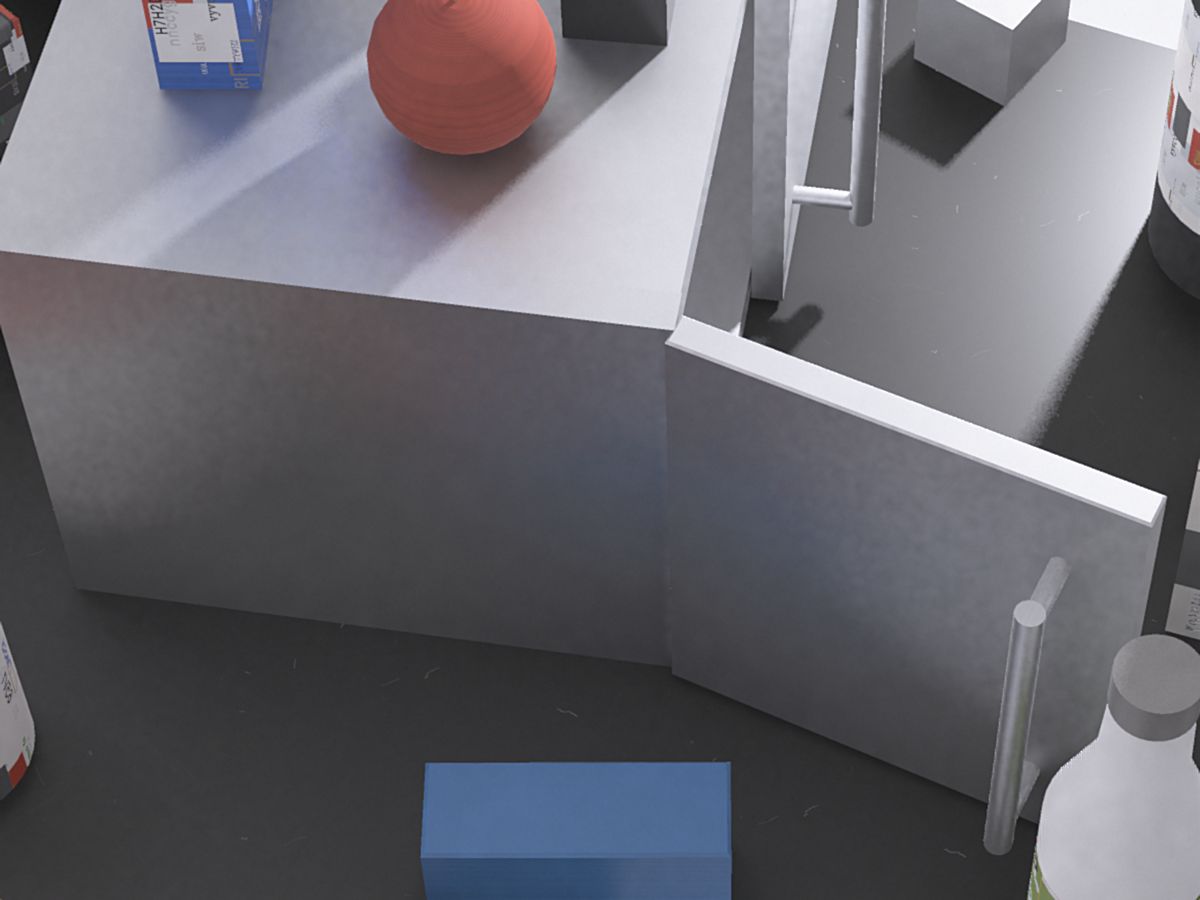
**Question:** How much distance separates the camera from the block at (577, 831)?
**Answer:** It's about 1201 millimetres away.

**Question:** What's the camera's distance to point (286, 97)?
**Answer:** Roughly 1207 millimetres.

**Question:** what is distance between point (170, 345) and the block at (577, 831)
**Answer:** Looks like 235 millimetres.

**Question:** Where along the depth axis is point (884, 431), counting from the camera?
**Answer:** About 1112 millimetres.

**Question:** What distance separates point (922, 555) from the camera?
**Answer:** Depth: 1159 millimetres.

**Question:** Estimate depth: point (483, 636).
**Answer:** Roughly 1320 millimetres.

